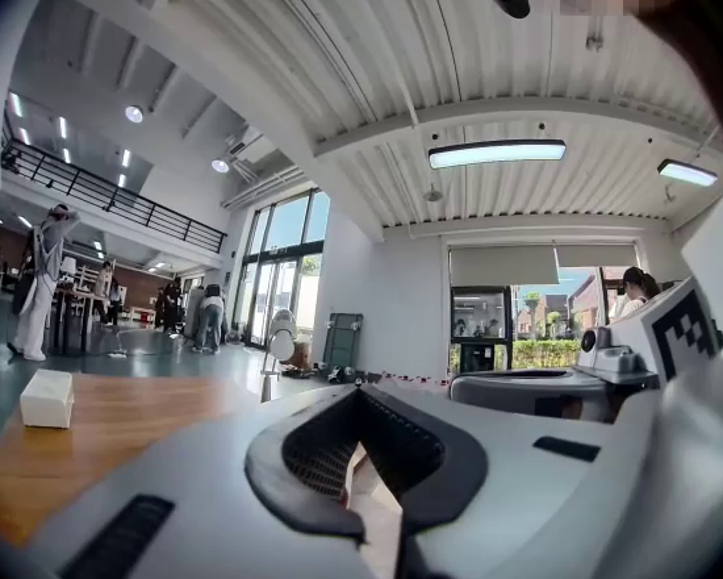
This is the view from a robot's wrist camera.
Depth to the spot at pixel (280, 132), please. about 1.34 m
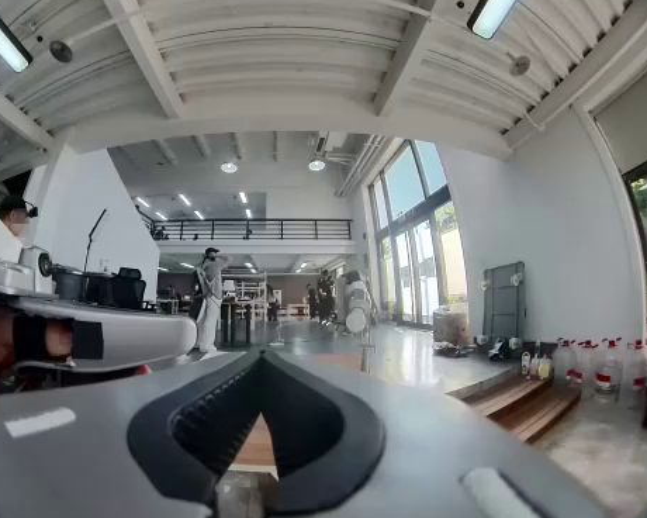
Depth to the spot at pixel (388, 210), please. about 5.95 m
